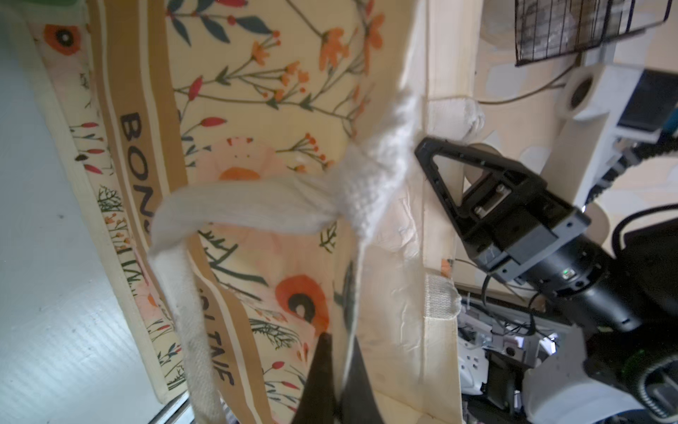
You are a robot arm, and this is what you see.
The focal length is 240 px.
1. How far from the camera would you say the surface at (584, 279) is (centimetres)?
17.1 cm
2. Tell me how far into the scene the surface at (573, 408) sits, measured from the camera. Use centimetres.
27.4 cm
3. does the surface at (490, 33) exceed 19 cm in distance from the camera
Yes
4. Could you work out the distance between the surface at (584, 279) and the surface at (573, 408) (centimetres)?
21.9 cm
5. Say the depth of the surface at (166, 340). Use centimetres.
27.2 cm
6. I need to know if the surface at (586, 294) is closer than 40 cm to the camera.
Yes
